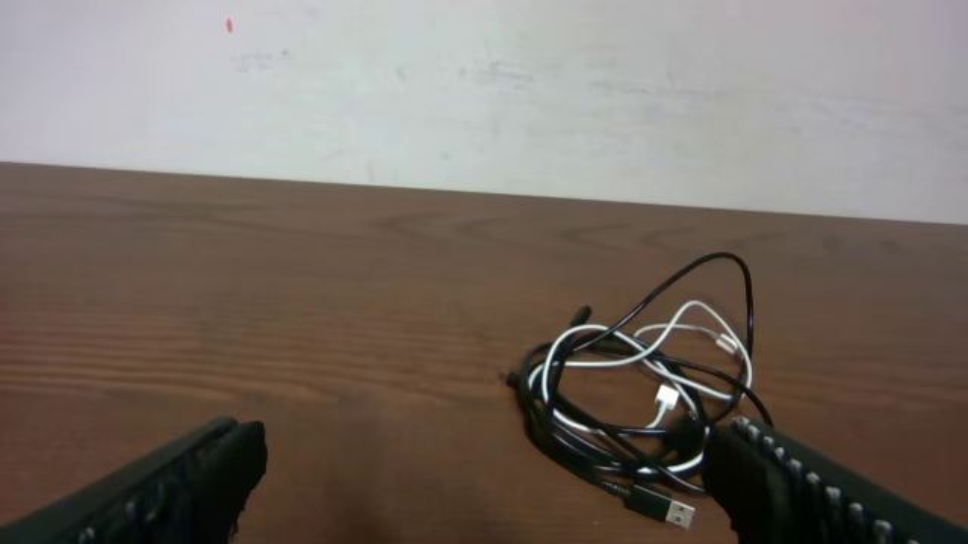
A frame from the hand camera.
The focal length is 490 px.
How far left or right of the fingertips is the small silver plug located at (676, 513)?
To line the gripper up with the small silver plug located at (676, 513), it needs to move 10.2 cm to the right.
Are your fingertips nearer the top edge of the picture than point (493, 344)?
No.
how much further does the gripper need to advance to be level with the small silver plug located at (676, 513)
The remaining forward travel before the fingers are even with the small silver plug located at (676, 513) is 10.7 cm.
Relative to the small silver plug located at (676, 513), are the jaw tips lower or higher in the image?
In the image, the jaw tips appear higher than the small silver plug located at (676, 513).
